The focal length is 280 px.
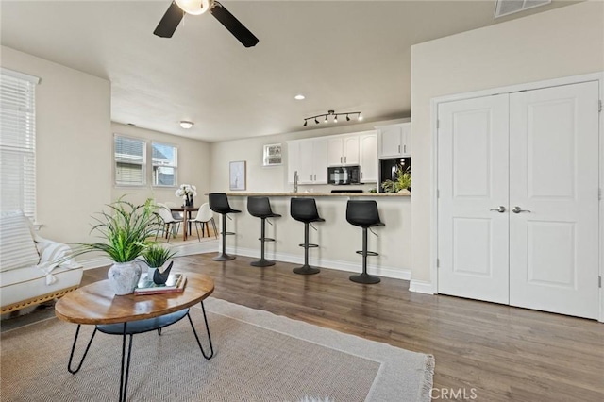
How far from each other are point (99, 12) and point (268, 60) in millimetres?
1738

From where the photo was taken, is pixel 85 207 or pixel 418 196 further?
pixel 85 207

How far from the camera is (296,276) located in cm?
368

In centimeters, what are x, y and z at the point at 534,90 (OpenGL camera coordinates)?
(217, 104, -262)

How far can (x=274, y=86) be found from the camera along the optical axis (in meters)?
4.39

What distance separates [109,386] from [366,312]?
191 centimetres

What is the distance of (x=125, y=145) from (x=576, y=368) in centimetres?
808

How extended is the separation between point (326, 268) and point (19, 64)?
15.2ft

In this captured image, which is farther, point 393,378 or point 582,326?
point 582,326

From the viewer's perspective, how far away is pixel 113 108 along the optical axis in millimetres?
5367

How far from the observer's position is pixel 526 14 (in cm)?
261

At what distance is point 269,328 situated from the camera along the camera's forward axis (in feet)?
7.22

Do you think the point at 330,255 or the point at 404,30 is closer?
the point at 404,30

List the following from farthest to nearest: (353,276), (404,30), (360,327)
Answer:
(353,276)
(404,30)
(360,327)

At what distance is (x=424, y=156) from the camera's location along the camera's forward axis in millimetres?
3098

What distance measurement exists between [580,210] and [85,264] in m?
5.80

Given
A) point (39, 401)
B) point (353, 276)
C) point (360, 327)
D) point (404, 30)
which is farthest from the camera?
point (353, 276)

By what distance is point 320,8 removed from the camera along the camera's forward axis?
254 cm

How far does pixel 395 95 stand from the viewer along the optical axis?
15.8 ft

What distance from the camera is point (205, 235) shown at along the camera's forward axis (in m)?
7.03

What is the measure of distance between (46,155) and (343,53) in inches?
155

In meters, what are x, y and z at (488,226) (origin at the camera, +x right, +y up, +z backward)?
(1.87, -0.25, -2.80)

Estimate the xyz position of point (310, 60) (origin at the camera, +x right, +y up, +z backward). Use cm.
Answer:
(10, 178, -356)
